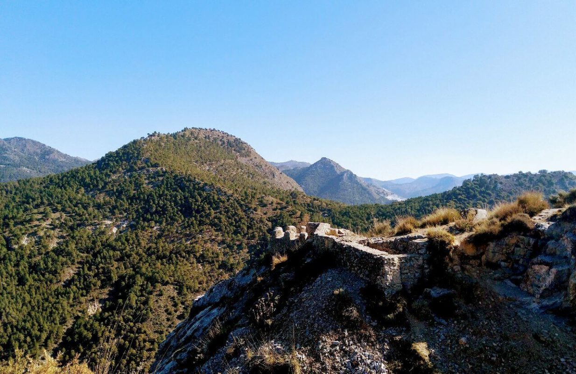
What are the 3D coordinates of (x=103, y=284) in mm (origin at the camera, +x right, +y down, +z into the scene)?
(-33769, 17933, 48156)

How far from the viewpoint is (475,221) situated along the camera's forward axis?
9.59m

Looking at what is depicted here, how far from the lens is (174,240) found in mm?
59969

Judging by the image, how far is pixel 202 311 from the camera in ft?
49.2

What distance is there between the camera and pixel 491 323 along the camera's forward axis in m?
6.44

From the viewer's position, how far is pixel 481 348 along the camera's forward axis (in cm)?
596

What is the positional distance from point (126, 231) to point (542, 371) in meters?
76.5

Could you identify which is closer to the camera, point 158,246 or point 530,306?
point 530,306

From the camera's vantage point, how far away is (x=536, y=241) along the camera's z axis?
7.49 metres

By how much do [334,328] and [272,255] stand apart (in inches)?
303

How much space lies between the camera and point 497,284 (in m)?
7.37

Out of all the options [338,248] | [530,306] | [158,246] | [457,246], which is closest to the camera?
[530,306]

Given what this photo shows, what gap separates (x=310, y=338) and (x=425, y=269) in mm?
4180

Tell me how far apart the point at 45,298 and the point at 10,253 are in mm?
20516

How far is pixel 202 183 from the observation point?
77.4 m

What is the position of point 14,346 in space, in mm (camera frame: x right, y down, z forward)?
(-37759, 21986, 36219)

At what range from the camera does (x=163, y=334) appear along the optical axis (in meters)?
34.8

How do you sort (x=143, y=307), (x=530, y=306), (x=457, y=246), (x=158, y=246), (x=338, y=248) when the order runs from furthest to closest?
(x=158, y=246) → (x=143, y=307) → (x=338, y=248) → (x=457, y=246) → (x=530, y=306)

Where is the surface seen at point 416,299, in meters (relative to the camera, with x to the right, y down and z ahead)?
(3.72, 3.26, 7.60)

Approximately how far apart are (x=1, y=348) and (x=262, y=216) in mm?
47437

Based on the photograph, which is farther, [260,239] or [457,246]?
[260,239]

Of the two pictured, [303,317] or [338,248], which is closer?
[303,317]

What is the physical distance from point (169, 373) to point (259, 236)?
164ft
